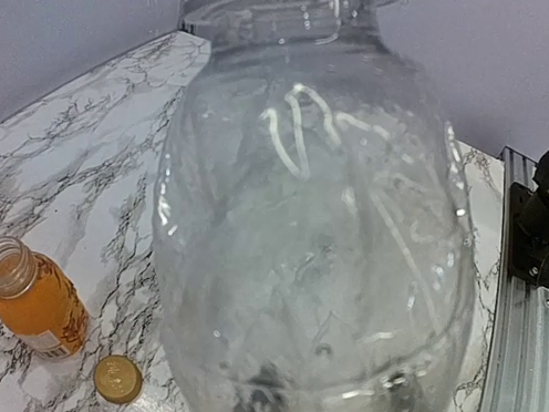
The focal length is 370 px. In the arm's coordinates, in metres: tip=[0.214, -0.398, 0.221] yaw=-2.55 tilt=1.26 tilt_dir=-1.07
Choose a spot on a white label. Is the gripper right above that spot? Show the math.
White label: pixel (43, 342)
Where the gripper would land: below the image
Gap right in the image ≈ -0.176 m
Gap up in the image ≈ 0.041 m
Image right, in the arm's axes = (cos(yaw), sin(yaw)) = (cos(-2.55), sin(-2.55)) = (-0.830, -0.558)
Image up, in the arm's axes = (-sin(yaw), cos(yaw)) = (0.558, -0.830)
Move = gap right · image right + gap up · image up = -0.176 · (-0.830, -0.558) + 0.041 · (0.558, -0.830) = (0.169, 0.064) m
Target = tip + move = (0.214, -0.398) + (0.169, 0.064) = (0.383, -0.334) m
Distance to move = √(0.169² + 0.064²) = 0.181 m
Lined up (within 0.02 m)? 0.181 ≥ 0.02, so no
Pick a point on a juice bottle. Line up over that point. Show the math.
Juice bottle: pixel (37, 302)
Where the gripper would land: below the image
Gap right in the image ≈ -0.171 m
Gap up in the image ≈ 0.056 m
Image right, in the arm's axes = (cos(yaw), sin(yaw)) = (cos(-2.55), sin(-2.55)) = (-0.830, -0.558)
Image up, in the arm's axes = (-sin(yaw), cos(yaw)) = (0.558, -0.830)
Move = gap right · image right + gap up · image up = -0.171 · (-0.830, -0.558) + 0.056 · (0.558, -0.830) = (0.173, 0.049) m
Target = tip + move = (0.214, -0.398) + (0.173, 0.049) = (0.387, -0.349) m
Distance to move = √(0.173² + 0.049²) = 0.180 m
Lined up before moving (within 0.02 m)? 0.180 ≥ 0.02, so no
